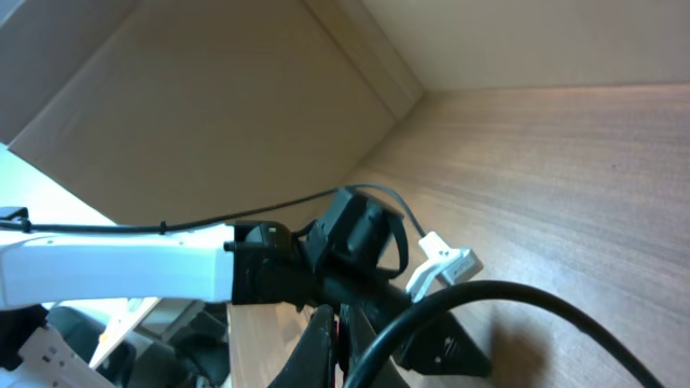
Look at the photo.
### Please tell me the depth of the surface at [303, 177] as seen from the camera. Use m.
0.907 m

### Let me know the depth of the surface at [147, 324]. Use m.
2.210 m

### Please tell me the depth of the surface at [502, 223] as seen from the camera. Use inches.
18.7 in

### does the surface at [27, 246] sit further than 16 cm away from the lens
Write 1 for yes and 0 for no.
1

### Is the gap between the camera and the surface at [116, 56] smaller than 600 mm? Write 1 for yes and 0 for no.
0

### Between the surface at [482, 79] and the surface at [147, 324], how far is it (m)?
2.393 m

